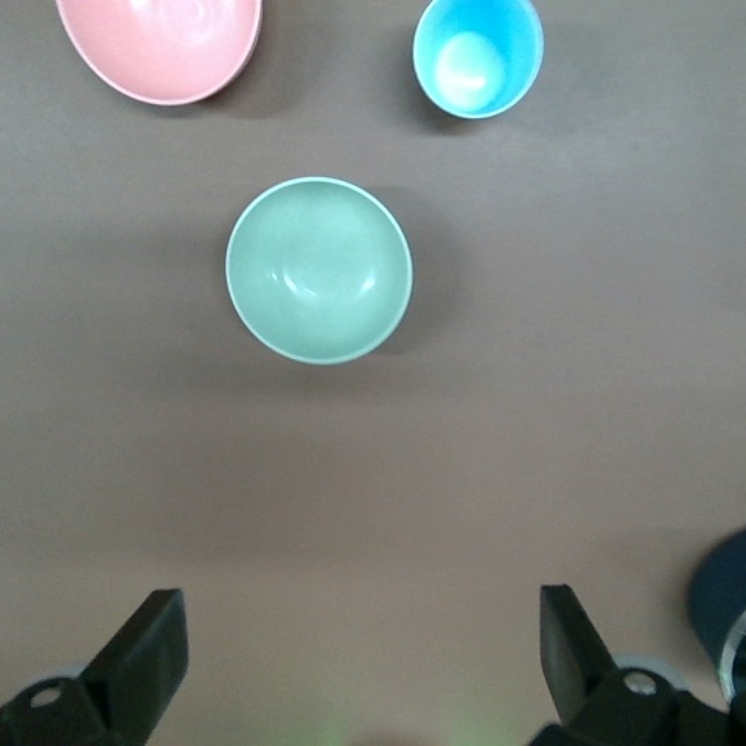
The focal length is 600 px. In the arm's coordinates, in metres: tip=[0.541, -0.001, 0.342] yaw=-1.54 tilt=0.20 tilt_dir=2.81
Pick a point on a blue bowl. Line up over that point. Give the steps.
Blue bowl: pixel (479, 47)
Going straight down, the gripper lands at: (418, 319)
Error right in the image ≈ 0.044 m
Error up in the image ≈ 0.203 m
Image right, in the arm's axes = (cos(yaw), sin(yaw)) = (cos(-1.54), sin(-1.54)) = (0.031, -1.000)
Image up, in the arm's axes = (-sin(yaw), cos(yaw)) = (1.000, 0.031)
Move = error right × image right + error up × image up = 0.044 × (0.031, -1.000) + 0.203 × (1.000, 0.031) = (0.204, -0.038) m
Goal = tip + move = (0.541, -0.001) + (0.204, -0.038) = (0.745, -0.039) m
Length of the move = √(0.204² + (-0.038)²) = 0.208 m
Lined up to begin with (within 0.02 m)? 0.208 ≥ 0.02, so no
